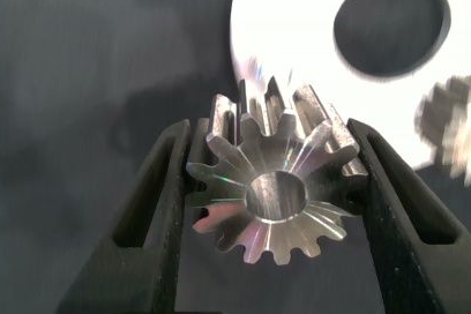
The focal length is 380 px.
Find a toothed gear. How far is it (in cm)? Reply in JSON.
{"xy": [277, 179], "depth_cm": 10.1}
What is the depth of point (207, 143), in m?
0.10
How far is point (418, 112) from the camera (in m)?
0.17
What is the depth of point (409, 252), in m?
0.08
